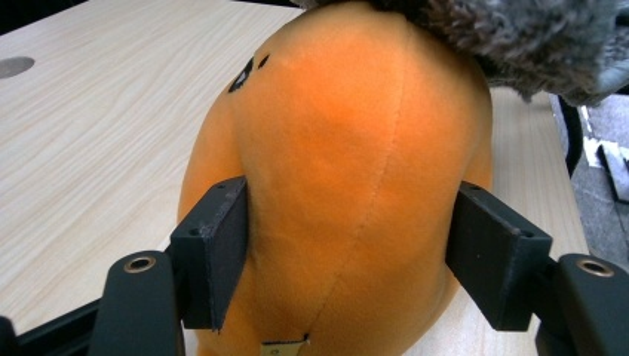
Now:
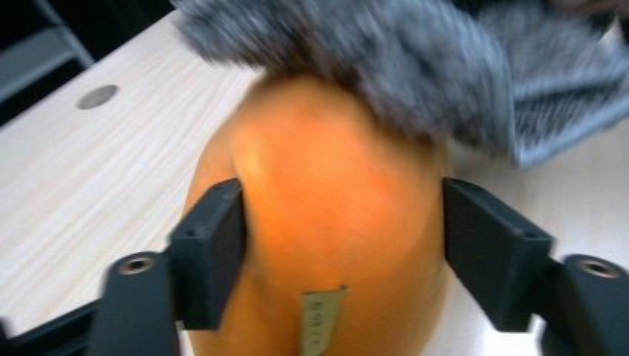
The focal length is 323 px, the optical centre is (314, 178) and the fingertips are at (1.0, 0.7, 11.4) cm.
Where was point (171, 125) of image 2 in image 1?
[102, 105]
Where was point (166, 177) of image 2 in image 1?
[93, 159]
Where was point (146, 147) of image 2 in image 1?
[68, 126]
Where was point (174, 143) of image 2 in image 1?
[105, 124]
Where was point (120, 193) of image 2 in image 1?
[31, 174]
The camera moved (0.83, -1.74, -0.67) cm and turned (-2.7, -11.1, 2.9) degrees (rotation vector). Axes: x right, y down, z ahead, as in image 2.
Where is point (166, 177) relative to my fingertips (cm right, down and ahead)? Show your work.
Same point in image 1: (93, 159)
Lens distortion: small
Without the rotation = (93, 159) rotated by (2.7, 11.1, -2.9) degrees = (174, 155)
Parallax in y = 155 - 177 = -22 px
Pixels from centre = 155 - 178 = -23 px
Depth = (focal length * move down - pixels from centre * move ahead) / parallax = (323 * (-1.74) - (-23) * (-0.67)) / (-22) = (-562.02 - 15.41) / (-22) = -577.43 / (-22) = 26.2 cm
Right of the camera = (x - centre x) * depth / focal length = (166 - 314) * 26.2 / 323 = -12.0 cm
Down from the camera = (y - centre y) * depth / focal length = (177 - 178) * 26.2 / 323 = -0.1 cm
Offset = (right, down, depth) - fingertips = (-12.0, -0.1, 26.2) - (1.0, 0.7, 11.4) = (-13.0, -0.8, 14.8) cm
Is that point where the fingertips would close? no
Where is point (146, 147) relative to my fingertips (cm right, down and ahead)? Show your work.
Same point in image 1: (68, 126)
Lens distortion: small
Without the rotation = (68, 126) rotated by (2.7, 11.1, -2.9) degrees = (151, 127)
Parallax in y = 127 - 147 = -20 px
Pixels from centre = 127 - 178 = -51 px
Depth = (focal length * move down - pixels from centre * move ahead) / parallax = (323 * (-1.74) - (-51) * (-0.67)) / (-20) = (-562.02 - 34.17) / (-20) = -596.19 / (-20) = 29.8 cm
Right of the camera ≈ -15.7 cm
Down from the camera ≈ -2.8 cm
Offset = (right, down, depth) - fingertips = (-15.7, -2.8, 29.8) - (1.0, 0.7, 11.4) = (-16.7, -3.5, 18.4) cm
Is that point where the fingertips would close? no
